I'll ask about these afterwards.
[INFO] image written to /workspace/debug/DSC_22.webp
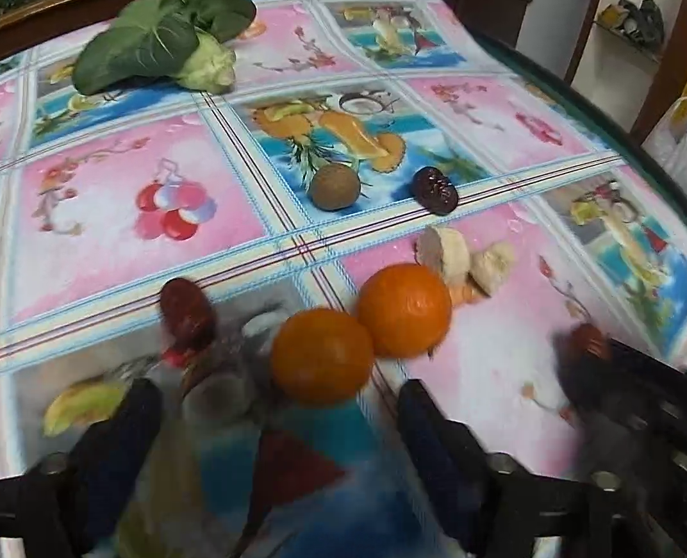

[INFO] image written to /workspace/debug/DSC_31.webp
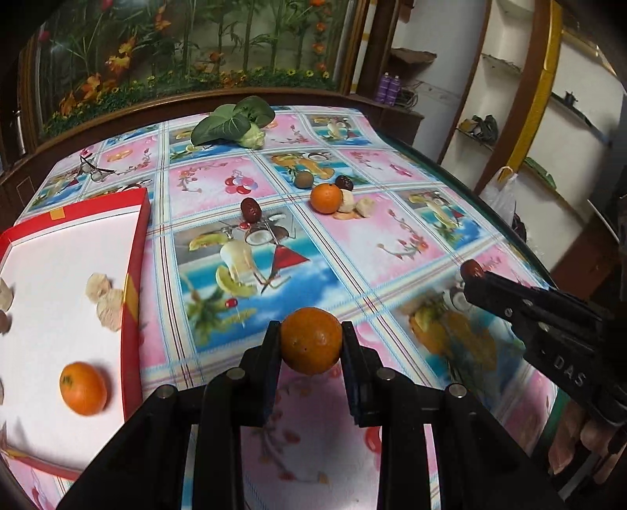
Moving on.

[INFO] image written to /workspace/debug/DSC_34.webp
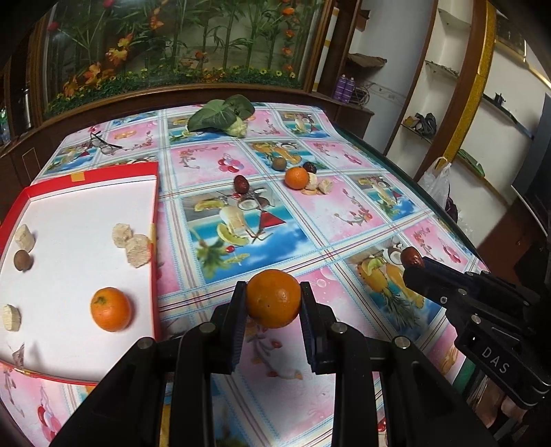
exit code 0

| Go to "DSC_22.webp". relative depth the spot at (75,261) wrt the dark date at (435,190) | -1.4 in |
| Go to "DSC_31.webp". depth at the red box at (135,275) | 5.6 in |
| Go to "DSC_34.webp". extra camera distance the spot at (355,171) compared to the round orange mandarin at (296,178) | 4.2 in |
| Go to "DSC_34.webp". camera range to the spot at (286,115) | 19.3 in |
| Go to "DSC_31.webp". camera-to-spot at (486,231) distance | 11.7 in |
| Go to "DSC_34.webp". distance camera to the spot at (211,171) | 11.1 in |
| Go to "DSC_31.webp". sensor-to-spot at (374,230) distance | 9.5 in |
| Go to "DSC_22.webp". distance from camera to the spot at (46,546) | 1.6 in |
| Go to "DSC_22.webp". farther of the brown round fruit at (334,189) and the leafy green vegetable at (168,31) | the leafy green vegetable |
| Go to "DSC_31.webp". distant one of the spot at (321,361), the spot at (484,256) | the spot at (484,256) |
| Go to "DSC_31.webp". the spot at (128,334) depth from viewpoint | 4.3 in |
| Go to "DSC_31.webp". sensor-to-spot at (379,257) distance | 8.5 in |
